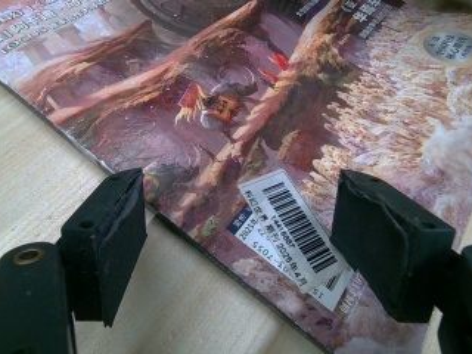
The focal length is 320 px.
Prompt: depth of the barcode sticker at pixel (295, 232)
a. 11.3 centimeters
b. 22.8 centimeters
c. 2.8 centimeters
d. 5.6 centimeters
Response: a

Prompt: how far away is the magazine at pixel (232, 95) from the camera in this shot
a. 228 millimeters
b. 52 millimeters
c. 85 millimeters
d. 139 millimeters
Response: d

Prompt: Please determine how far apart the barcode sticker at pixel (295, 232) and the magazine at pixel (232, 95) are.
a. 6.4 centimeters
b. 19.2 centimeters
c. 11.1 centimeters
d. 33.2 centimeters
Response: a

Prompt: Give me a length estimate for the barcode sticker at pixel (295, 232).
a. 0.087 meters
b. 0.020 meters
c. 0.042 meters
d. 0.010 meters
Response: c

